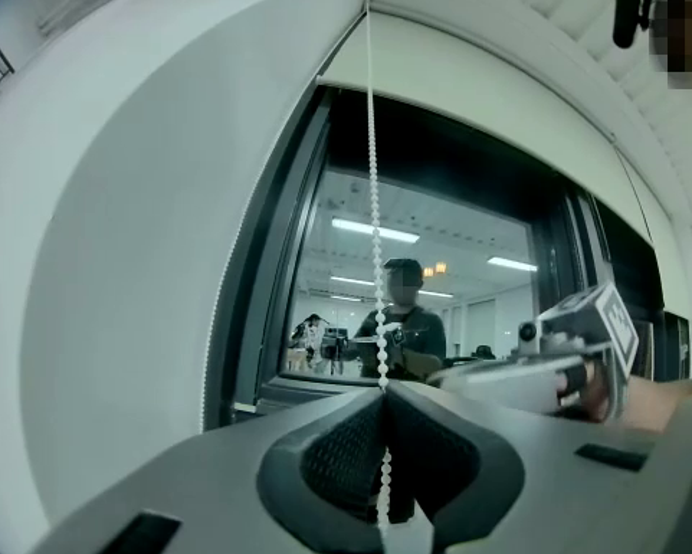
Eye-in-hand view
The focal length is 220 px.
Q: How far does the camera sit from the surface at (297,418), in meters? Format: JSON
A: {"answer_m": 0.070}
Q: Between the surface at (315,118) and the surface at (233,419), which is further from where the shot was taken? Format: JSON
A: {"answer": "surface at (315,118)"}
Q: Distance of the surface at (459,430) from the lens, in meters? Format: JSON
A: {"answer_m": 0.054}
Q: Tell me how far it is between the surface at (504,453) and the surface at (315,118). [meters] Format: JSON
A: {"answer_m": 0.573}
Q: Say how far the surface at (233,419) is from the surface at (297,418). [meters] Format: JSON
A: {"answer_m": 0.317}
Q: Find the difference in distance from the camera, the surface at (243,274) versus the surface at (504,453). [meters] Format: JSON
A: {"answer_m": 0.273}
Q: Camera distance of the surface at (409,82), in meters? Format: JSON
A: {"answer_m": 0.406}
